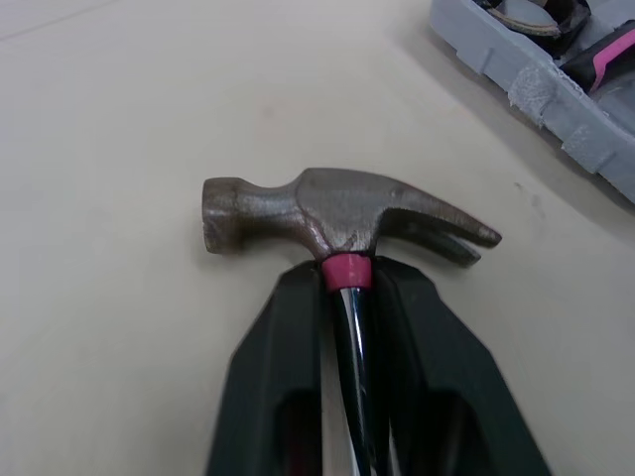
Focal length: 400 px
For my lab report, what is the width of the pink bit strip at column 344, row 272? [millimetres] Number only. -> 11
